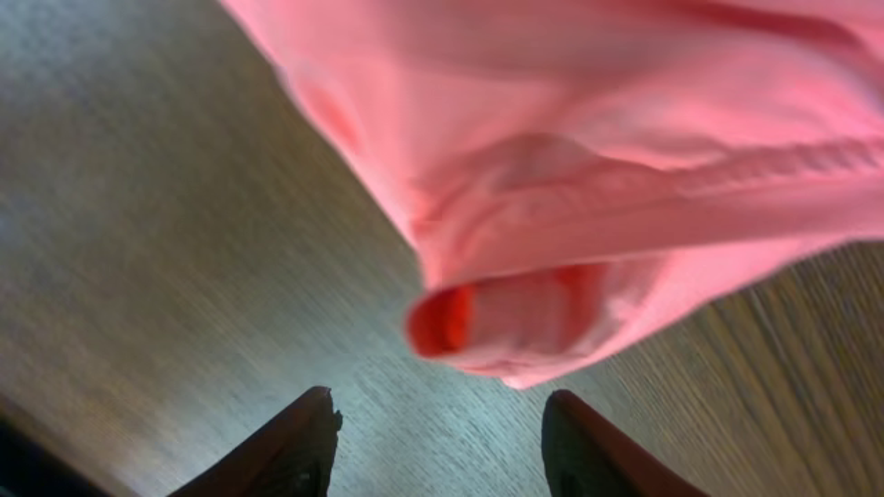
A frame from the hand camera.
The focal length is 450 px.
Distance, please: fingertips to the pink cloth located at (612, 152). Roughly is fine. -> about 9 cm
